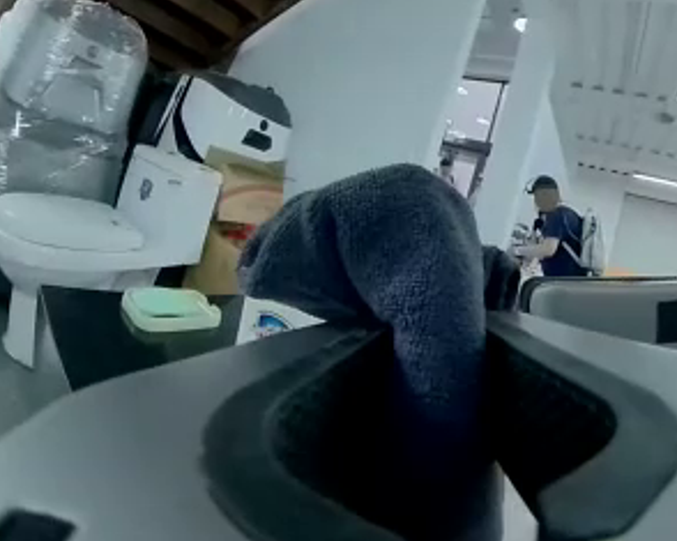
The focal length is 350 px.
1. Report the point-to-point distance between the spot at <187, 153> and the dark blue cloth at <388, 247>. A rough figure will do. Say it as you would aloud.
one hundred fifty-one centimetres
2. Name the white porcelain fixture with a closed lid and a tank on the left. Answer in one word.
Toilet
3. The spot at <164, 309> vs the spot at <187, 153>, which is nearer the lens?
the spot at <164, 309>
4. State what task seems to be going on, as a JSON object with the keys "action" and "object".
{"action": "holding", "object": "dark blue-grey cloth"}
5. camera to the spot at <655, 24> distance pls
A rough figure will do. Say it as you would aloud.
one hundred thirty-five centimetres
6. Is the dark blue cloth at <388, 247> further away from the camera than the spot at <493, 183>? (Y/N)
N
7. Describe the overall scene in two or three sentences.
A gripper holds a dark blue-grey cloth in the foreground of a bright indoor space with white walls. On the left are a white toilet, plastic-wrapped items, cardboard and a pale green dish on a dark surface. In the background on the right, a person wearing a dark cap and a light backpack stands near a wall.
